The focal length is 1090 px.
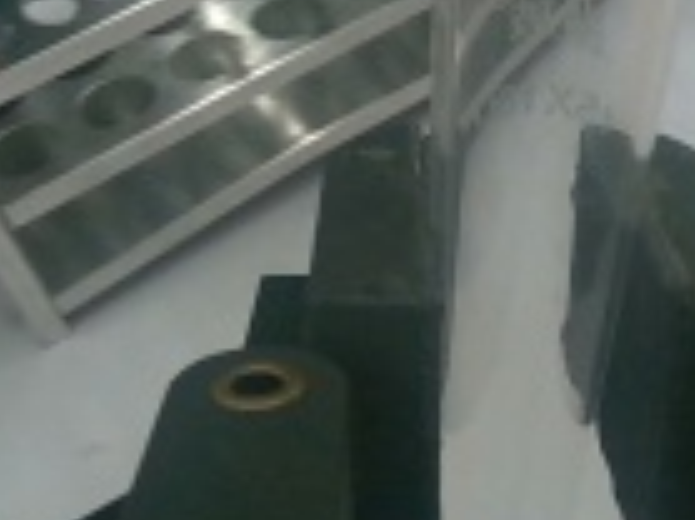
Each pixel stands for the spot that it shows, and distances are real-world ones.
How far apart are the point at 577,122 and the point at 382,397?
0.081 feet

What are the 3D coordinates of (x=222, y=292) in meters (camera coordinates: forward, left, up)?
(0.269, 0.030, -0.008)

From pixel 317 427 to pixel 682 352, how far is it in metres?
0.027

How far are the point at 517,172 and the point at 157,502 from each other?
0.032m

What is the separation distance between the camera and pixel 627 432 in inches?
3.39

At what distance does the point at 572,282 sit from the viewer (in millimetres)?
82

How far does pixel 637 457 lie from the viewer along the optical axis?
0.275 feet

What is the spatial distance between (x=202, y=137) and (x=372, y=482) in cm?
19.0

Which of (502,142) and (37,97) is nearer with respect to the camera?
(502,142)

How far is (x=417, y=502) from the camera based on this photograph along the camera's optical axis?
8.3 centimetres

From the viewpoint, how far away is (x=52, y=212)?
25.6 cm

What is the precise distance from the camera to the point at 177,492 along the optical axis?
0.214 ft

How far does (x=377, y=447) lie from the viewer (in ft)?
0.267

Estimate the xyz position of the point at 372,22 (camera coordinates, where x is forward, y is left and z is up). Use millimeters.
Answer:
(262, -7, 58)

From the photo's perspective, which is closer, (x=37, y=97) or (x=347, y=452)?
(x=347, y=452)

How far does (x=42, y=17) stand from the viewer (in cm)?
23.0

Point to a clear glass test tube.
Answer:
(547,132)
